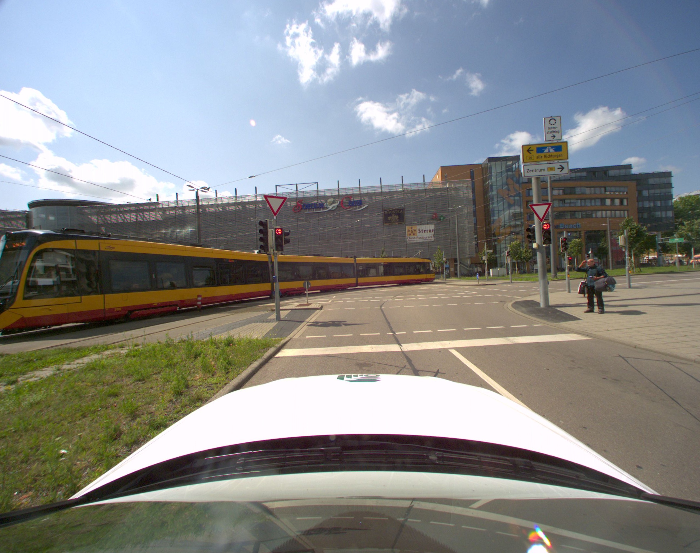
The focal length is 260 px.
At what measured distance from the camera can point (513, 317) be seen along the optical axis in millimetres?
8424

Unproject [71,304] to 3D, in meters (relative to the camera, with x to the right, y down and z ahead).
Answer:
(-9.56, 1.00, 8.85)

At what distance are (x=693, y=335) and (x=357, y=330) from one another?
274 inches

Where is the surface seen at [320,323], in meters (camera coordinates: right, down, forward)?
(-1.10, 1.53, 8.42)

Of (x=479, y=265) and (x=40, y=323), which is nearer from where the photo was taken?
(x=40, y=323)

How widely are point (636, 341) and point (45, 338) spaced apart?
49.5ft

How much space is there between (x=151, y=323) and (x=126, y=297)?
181 cm

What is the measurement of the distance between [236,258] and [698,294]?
2184 cm

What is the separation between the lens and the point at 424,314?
9743mm

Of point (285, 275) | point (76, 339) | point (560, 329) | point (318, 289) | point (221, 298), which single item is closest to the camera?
point (560, 329)

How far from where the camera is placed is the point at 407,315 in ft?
30.7

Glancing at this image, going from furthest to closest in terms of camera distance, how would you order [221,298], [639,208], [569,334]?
[639,208] > [221,298] > [569,334]

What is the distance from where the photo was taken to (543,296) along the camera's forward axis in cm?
1356

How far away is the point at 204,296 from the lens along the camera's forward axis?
13812 millimetres

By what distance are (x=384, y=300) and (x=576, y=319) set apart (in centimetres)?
886

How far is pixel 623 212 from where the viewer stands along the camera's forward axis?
7300 cm

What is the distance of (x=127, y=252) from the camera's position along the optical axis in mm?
10469

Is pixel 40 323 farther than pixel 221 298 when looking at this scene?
No

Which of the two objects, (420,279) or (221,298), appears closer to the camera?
(221,298)

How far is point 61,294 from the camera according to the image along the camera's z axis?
8.64 meters

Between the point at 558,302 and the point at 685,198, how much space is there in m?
113

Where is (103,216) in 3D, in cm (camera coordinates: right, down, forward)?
(-6569, -1490, 6830)

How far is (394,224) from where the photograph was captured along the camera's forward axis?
64422mm
